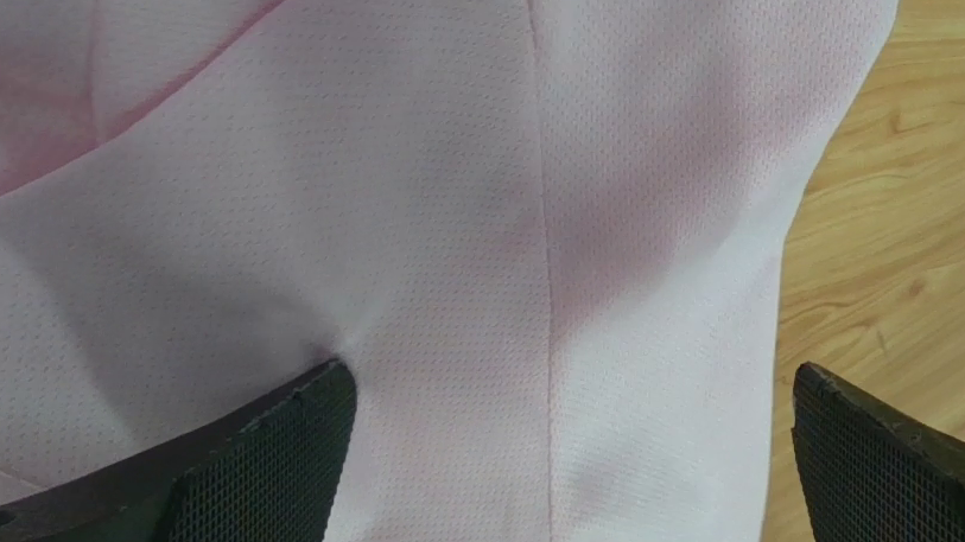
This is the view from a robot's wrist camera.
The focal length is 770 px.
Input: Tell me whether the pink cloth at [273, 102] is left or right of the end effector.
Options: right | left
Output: left
